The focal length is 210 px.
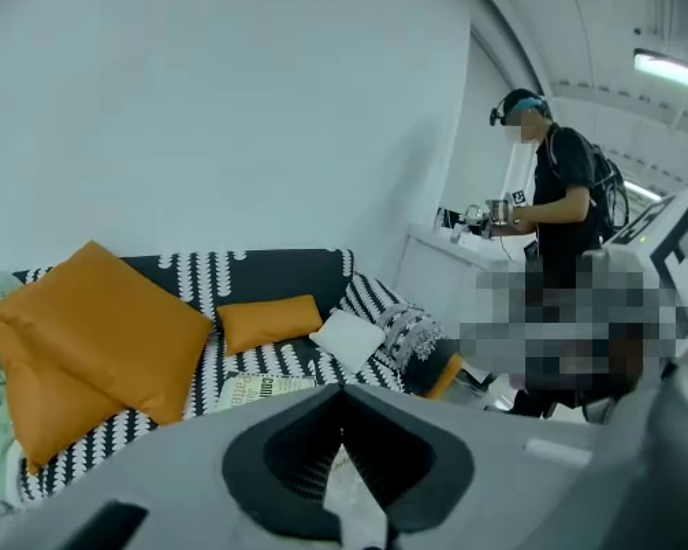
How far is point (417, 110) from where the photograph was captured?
35.58 inches

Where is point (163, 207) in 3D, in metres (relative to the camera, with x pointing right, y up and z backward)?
(-0.603, 0.235, -0.548)

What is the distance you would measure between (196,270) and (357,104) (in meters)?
0.925

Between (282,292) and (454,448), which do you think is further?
(282,292)

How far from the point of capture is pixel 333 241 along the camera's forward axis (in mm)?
970

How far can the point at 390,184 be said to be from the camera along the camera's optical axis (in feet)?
3.324

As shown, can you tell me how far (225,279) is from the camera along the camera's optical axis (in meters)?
0.694

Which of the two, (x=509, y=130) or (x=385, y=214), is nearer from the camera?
(x=385, y=214)

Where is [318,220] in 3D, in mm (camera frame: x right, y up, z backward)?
(-113, 238, -889)

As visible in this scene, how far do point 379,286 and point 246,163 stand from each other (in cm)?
72.5

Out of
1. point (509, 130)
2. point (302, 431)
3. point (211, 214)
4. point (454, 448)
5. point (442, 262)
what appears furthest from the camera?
point (509, 130)

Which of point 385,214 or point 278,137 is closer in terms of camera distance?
point 278,137

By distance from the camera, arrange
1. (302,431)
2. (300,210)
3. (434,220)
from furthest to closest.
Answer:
(434,220) > (300,210) > (302,431)

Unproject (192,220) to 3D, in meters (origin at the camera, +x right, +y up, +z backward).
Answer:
(-0.530, 0.195, -0.620)

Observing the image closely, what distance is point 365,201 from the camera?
98.0 centimetres

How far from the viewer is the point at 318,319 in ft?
2.545

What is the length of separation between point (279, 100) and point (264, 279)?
2.212 ft

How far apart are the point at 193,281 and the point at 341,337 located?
56.3 centimetres

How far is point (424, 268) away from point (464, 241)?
272 millimetres

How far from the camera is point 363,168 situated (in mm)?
898

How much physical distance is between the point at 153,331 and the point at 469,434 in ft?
2.309

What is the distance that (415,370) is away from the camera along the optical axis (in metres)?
0.646

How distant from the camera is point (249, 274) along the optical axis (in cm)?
74.3
